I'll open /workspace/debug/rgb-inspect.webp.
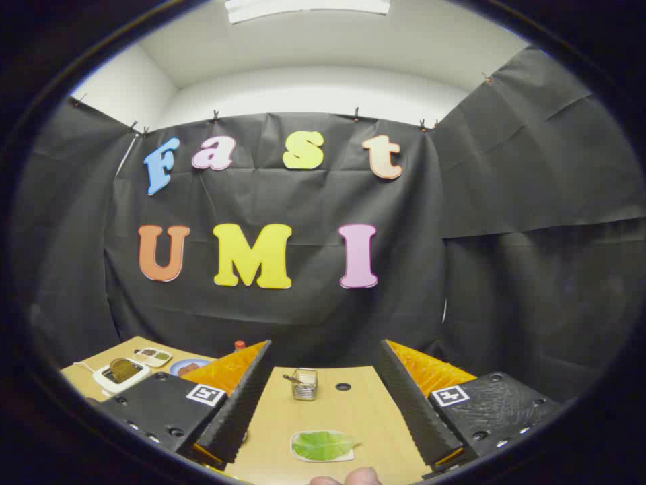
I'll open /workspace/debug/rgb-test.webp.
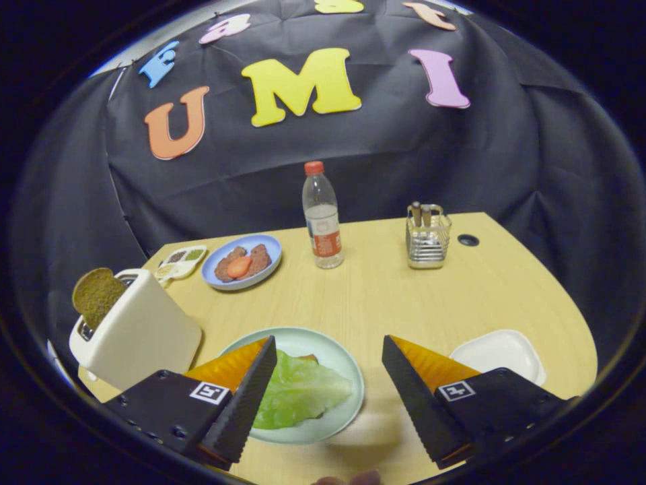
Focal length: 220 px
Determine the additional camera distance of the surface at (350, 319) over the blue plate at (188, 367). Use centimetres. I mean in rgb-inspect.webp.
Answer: 33.3 cm
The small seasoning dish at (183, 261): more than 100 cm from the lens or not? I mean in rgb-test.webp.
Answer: no
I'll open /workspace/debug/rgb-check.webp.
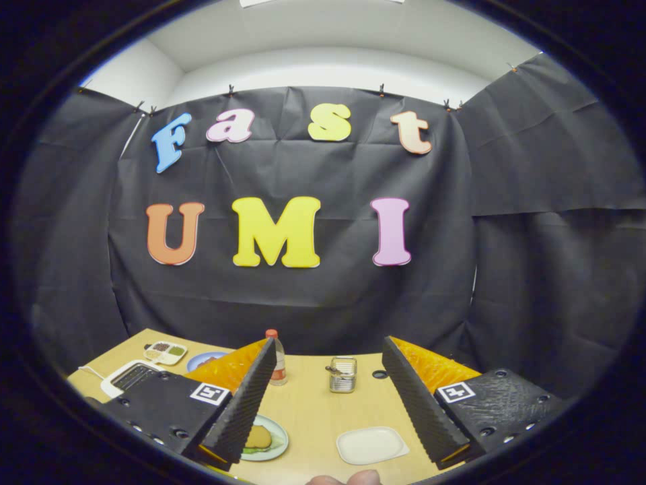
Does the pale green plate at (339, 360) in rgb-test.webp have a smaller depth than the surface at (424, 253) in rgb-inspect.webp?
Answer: yes
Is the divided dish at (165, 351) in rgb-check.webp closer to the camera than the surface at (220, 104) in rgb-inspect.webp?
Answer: yes
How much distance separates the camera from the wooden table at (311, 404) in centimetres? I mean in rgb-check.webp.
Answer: 43.2 cm
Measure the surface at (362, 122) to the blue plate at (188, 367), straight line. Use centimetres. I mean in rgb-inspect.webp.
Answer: 156.4 cm
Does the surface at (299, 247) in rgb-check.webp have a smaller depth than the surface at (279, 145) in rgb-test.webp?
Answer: no
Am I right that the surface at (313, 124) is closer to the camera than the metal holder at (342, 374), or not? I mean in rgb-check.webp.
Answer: no
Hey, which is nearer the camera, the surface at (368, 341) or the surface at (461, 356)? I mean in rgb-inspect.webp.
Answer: the surface at (461, 356)
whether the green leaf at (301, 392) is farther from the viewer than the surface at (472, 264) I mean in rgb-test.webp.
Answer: no
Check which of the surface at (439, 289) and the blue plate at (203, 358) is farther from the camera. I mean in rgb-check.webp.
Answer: the surface at (439, 289)
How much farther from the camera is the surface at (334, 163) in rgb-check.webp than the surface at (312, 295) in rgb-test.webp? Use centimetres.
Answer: 48.3 cm
